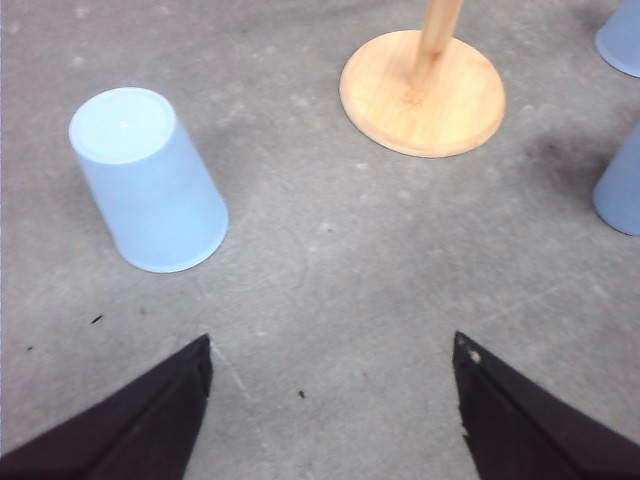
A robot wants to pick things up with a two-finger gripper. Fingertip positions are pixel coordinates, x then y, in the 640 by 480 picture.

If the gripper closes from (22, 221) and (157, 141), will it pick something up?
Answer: No

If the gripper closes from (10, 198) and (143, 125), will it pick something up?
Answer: No

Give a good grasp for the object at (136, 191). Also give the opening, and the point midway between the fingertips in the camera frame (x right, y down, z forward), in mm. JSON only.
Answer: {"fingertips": [[73, 197], [209, 143]], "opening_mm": 85, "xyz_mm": [-115, -43, 278]}

